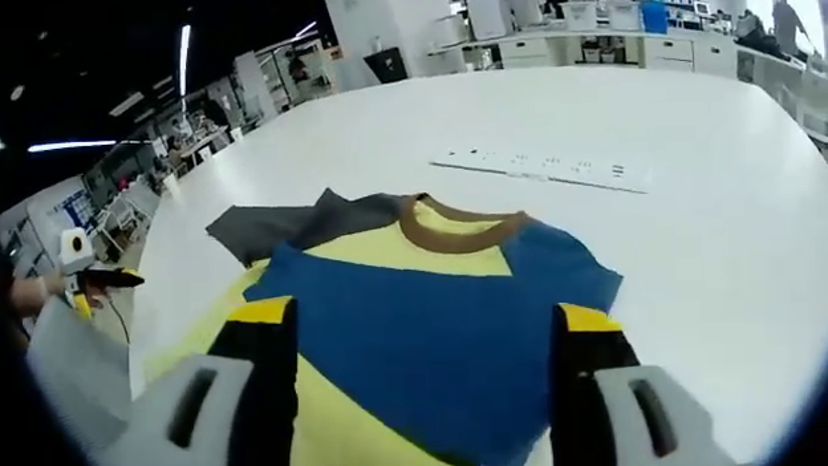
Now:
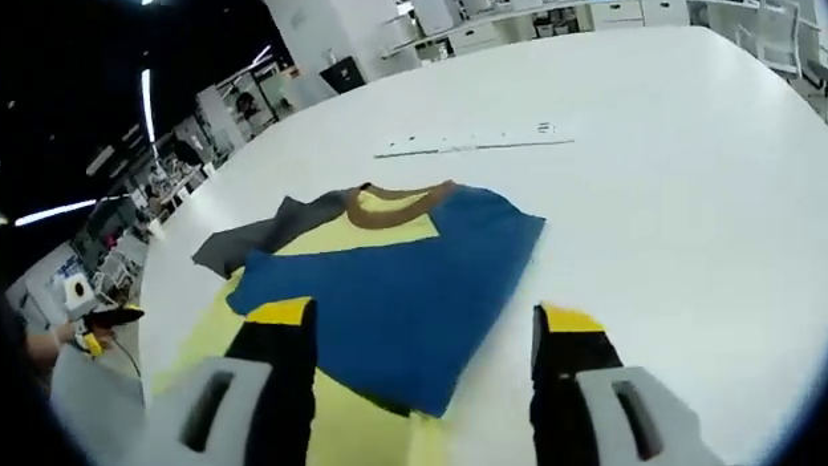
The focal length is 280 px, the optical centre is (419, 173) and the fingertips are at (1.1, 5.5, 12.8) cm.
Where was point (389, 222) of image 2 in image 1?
[452, 247]
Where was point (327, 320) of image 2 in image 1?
[367, 346]
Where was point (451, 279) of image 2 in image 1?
[526, 330]
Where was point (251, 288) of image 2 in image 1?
[275, 286]
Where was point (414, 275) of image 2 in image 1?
[483, 317]
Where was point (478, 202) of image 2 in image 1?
[556, 245]
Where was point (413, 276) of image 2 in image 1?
[481, 319]
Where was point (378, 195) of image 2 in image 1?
[438, 211]
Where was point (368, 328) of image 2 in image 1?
[424, 369]
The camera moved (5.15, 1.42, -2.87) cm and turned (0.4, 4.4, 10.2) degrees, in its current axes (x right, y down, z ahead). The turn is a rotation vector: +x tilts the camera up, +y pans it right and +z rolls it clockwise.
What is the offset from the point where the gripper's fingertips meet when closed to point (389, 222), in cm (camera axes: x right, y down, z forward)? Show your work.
In image 1: (452, 247)
Lens distortion: small
Corrected for the turn = (452, 247) rotated by (-0.4, -4.4, -10.2) degrees = (443, 243)
Parallax in x = 443 − 389 = 54 px
Pixels from centre = 443 − 419 = 24 px
Depth = (focal length × move right − pixels from centre × move ahead) / parallax = (280 × 5.15 − 24 × (-2.87)) / 54 = (1442 − (-68.88)) / 54 = 1510.88 / 54 = 28.0 cm
Right of the camera = (x − centre x) × depth / focal length = (389 − 419) × 28.0 / 280 = -3.0 cm
Down from the camera = (y − centre y) × depth / focal length = (222 − 173) × 28.0 / 280 = 4.9 cm
Offset = (right, down, depth) − fingertips = (-3.0, 4.9, 28.0) − (1.1, 5.5, 12.8) = (-4.1, -0.6, 15.2) cm
Between the fingers? no
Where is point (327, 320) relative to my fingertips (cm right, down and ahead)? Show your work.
In image 1: (367, 346)
Lens distortion: too large to triangulate
Depth by eye ≈ 19.2 cm
Right of the camera ≈ -7.4 cm
Down from the camera ≈ 11.8 cm
Offset = (right, down, depth) − fingertips = (-7.4, 11.8, 19.2) − (1.1, 5.5, 12.8) = (-8.5, 6.3, 6.4) cm
Between the fingers? no
